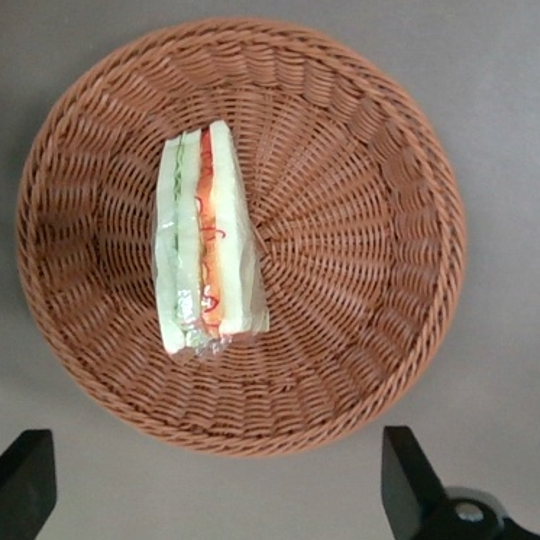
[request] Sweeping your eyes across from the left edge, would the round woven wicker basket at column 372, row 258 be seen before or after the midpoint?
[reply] after
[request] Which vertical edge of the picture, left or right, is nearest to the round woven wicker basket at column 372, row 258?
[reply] right
